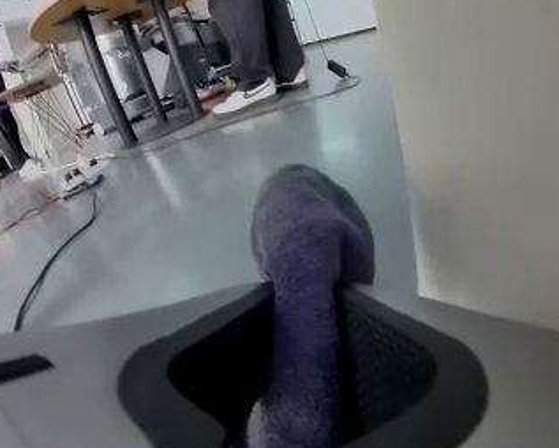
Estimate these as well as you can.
**Question:** I'd like the distance from the camera to the dark purple cloth at (302, 238). In millimetres, please.
**Answer:** 109 mm

**Question:** Let me check the distance from the dark purple cloth at (302, 238) to pixel (267, 74). In millimetres, please.
**Answer:** 1150 mm

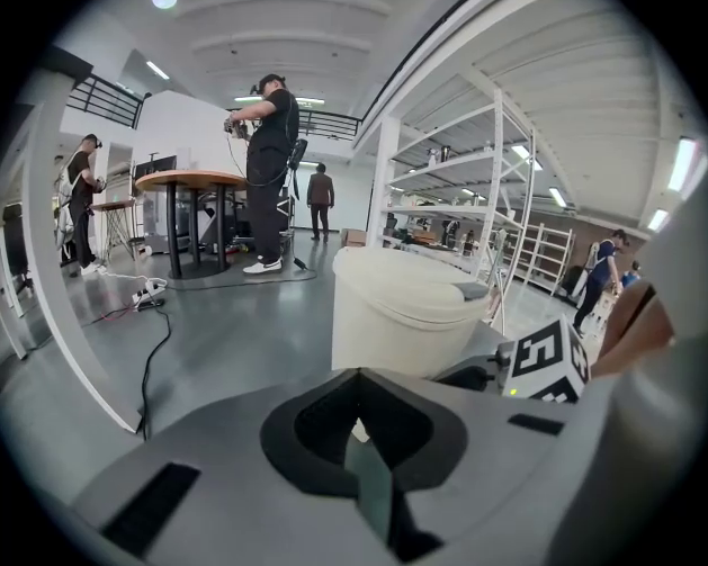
**Question:** I'd like the distance from the camera to pixel (230, 234). In millimetres, please.
**Answer:** 1688 mm

**Question:** Let me check the distance from pixel (347, 251) to the bin at (403, 314). In millimetres, please.
**Answer:** 186 mm

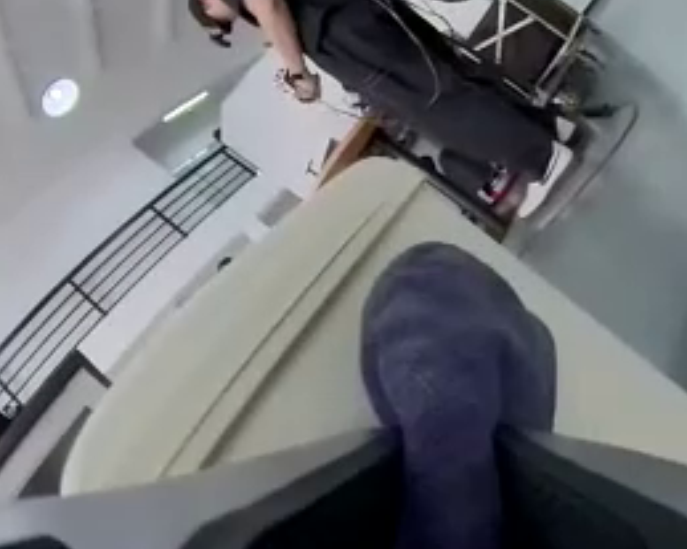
**Question:** I'd like the distance from the camera to pixel (210, 133). In millimetres, please.
**Answer:** 6988 mm

**Question:** Let me check the distance from the dark blue cloth at (449, 364) to pixel (184, 261). In millimetres, please.
**Answer:** 5911 mm

